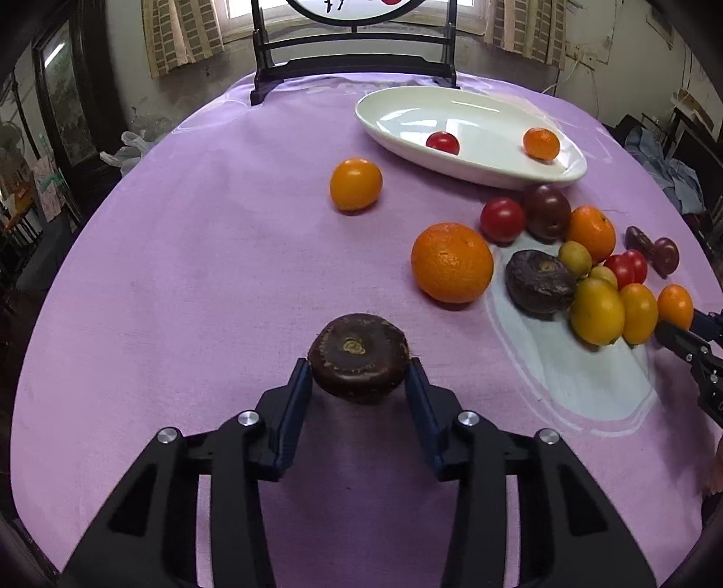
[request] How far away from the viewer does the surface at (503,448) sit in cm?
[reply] 6.2
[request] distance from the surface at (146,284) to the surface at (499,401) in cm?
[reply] 23.3
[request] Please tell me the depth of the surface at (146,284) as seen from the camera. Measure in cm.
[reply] 15.8
